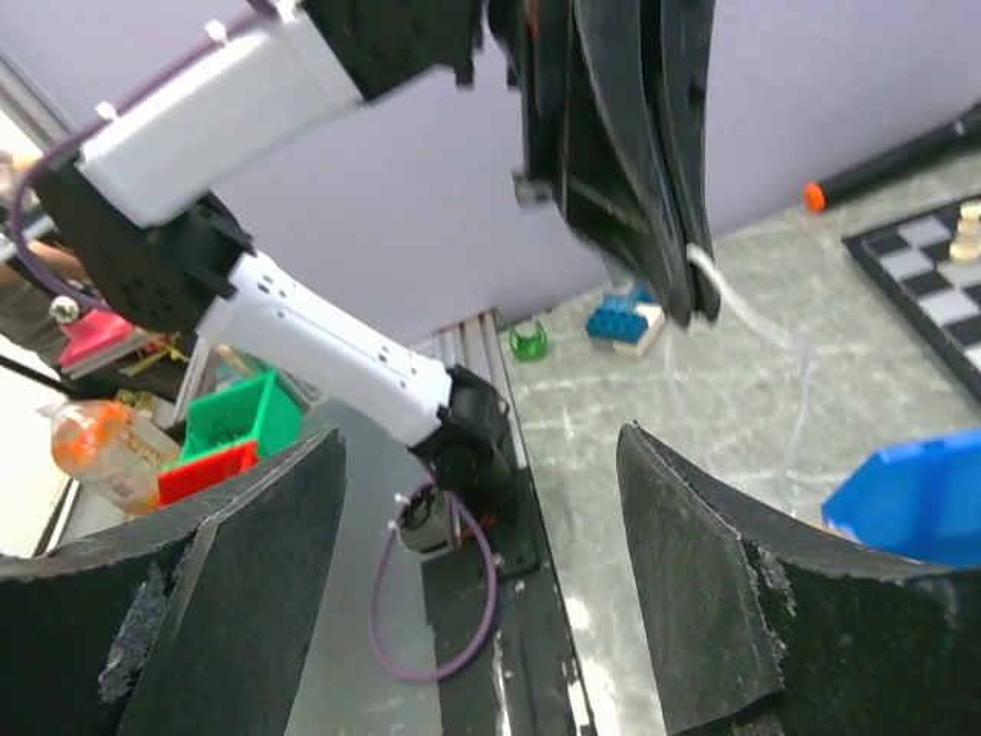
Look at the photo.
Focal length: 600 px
Tell me whether the jaws would still fall short of the blue bin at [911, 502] once pushed 0.049m along their axis. Yes or no?
=> yes
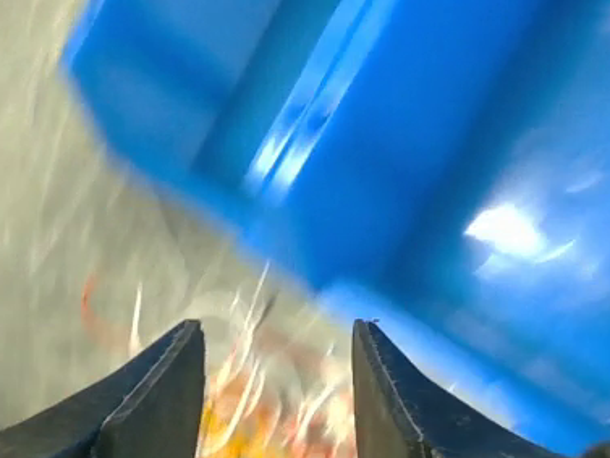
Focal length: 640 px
Tell me whether the jaws would still fall short of the blue bin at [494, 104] once pushed 0.4m along their axis. Yes or no?
=> no
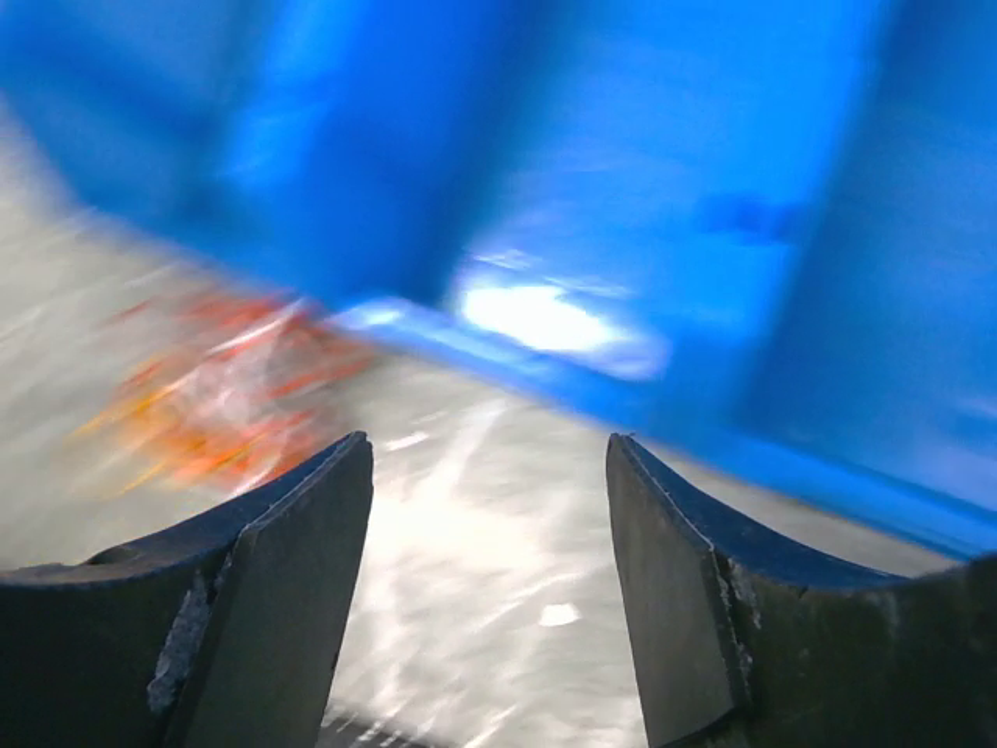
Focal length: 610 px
Tell me whether the jaws would still fall short of the blue bin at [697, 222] once pushed 0.06m along their axis. Yes or no?
=> yes
